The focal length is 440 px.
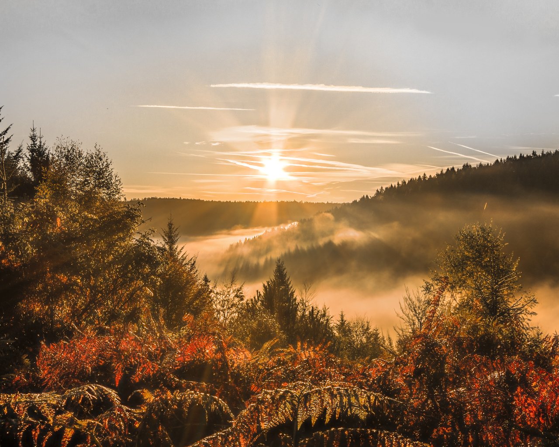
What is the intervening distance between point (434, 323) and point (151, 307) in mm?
20830

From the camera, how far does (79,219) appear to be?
20.6 meters

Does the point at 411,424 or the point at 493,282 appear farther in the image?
the point at 493,282

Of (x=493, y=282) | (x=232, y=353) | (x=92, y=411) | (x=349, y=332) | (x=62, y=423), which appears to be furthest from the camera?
(x=349, y=332)

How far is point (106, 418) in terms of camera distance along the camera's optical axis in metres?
3.21

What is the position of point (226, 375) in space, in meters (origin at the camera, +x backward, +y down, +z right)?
(-4.62, 1.60, -0.56)

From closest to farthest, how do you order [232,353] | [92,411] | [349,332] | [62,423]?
[62,423] < [92,411] < [232,353] < [349,332]

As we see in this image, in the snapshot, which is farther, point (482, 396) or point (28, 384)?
point (28, 384)

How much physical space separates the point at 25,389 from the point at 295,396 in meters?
3.39

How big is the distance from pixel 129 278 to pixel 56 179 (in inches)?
459

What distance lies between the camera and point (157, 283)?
23.1 m

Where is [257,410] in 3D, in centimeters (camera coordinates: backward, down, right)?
(-318, 136, -16)

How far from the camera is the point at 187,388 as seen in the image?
13.9 ft

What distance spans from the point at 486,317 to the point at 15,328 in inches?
949

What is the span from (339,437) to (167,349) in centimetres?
269

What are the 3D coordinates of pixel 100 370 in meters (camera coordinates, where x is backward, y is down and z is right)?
(-4.87, 1.64, -1.99)

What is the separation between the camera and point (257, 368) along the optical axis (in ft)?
15.6

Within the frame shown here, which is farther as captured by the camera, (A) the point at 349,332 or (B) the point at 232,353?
(A) the point at 349,332

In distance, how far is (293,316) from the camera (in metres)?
39.5

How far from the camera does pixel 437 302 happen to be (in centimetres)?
475

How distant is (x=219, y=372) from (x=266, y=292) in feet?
132

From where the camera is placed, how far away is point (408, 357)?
445 cm

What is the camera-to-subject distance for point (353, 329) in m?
55.8
